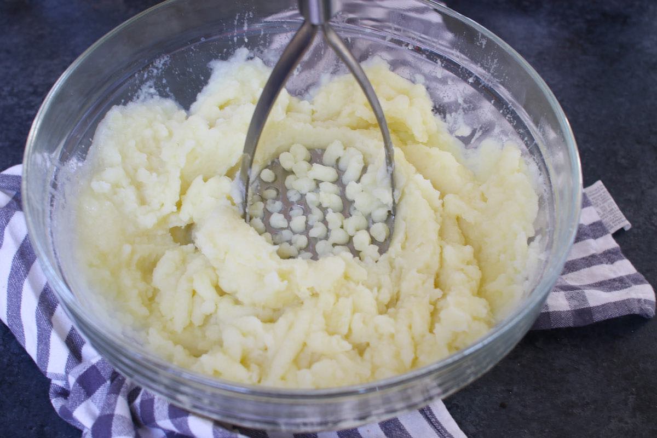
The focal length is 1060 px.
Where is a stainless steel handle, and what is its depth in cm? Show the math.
Pixel: (269, 99)
Endpoints: (243, 211), (306, 21)
Apparent size = √((306 − 243)² + (211 − 21)²) = 200 px
Actual size ≈ 9.2 cm
Depth = focal length × actual size / apparent size = 1060 × 9.2 / 200 = 48.8 cm
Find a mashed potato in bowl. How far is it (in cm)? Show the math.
Pixel: (298, 300)
Endpoints: (78, 219), (534, 254)
Apparent size = √((534 − 78)² + (254 − 219)²) = 457 px
Actual size ≈ 22.5 cm
Depth = focal length × actual size / apparent size = 1060 × 22.5 / 457 = 52.2 cm
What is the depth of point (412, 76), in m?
0.586
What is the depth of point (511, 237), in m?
0.518
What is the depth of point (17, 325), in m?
0.525
